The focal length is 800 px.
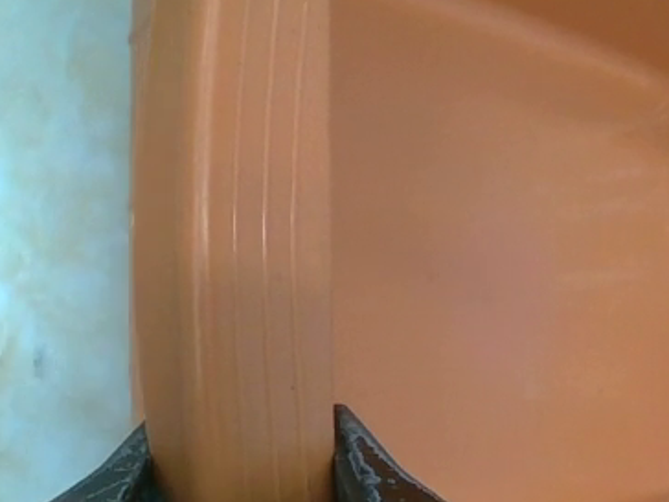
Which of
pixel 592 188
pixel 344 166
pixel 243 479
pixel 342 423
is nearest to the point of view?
pixel 243 479

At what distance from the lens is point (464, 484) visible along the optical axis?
0.312m

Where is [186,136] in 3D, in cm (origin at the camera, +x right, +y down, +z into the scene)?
(-2.0, -1.5, 10.5)

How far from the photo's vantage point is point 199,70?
0.107 metres

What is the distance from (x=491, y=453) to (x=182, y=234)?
0.817ft

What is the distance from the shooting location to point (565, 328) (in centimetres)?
35.3

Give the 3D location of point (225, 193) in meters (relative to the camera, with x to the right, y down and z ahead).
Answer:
(-0.014, -0.007, 0.104)

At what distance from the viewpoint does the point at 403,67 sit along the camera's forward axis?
312mm

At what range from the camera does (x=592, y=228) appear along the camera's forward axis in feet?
1.207

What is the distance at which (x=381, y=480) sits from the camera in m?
0.102

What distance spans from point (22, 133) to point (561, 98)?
8.93 inches

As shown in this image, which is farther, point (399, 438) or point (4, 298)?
point (399, 438)

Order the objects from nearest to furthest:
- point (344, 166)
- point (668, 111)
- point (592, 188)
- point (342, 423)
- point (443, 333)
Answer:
point (342, 423), point (344, 166), point (443, 333), point (592, 188), point (668, 111)

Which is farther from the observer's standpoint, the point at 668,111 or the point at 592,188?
the point at 668,111

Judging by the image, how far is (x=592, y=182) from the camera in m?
0.370

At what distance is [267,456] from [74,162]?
0.671 feet

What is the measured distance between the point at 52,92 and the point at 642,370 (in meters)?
0.287

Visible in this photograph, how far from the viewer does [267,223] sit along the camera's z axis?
10.6 centimetres

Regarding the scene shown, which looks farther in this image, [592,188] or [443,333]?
[592,188]

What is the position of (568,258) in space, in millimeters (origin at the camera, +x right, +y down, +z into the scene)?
(102, 4, 358)

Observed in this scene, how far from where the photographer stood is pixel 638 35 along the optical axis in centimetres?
37.5

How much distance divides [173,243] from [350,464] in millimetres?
39

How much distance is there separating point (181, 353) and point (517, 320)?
25.5 centimetres
